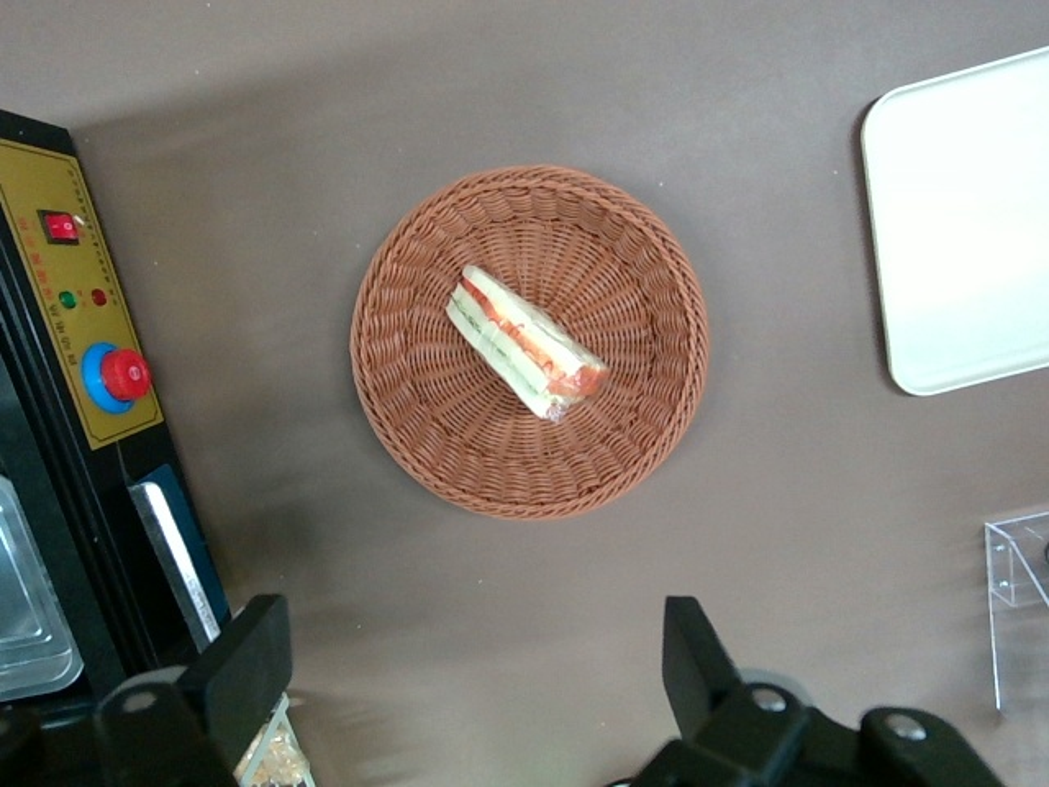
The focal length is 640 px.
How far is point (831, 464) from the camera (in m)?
0.606
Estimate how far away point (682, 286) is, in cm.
50.5
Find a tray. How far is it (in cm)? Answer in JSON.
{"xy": [967, 228], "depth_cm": 54.7}
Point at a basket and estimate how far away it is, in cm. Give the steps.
Location: (408, 428)
Opposite edges: (349, 342), (708, 342)
Size in pixels = 708 − 349 = 359 px
True size ≈ 29.4 cm
Distance from the camera = focal length × true size ÷ size in pixels = 640 × 29.4 ÷ 359 = 52.4 cm
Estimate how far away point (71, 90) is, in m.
0.526
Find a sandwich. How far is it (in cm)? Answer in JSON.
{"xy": [525, 341], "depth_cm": 47.3}
